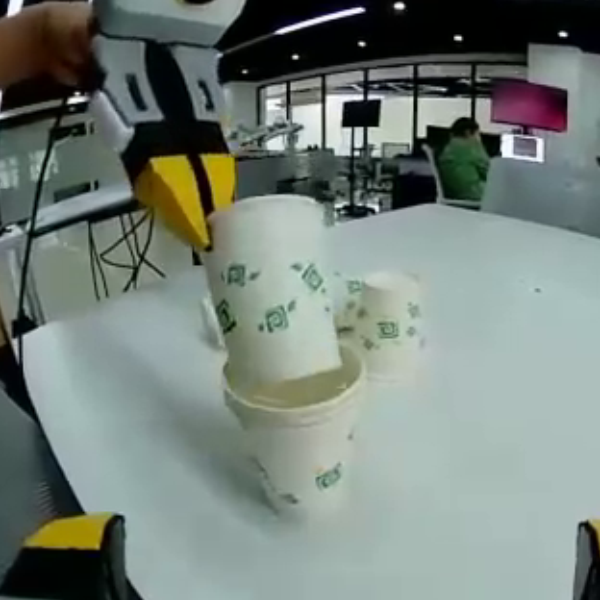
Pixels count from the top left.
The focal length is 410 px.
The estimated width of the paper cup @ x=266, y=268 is 5.7 cm.
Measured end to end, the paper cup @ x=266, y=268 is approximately 8.7 cm.
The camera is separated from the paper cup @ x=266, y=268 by 17.8 cm.
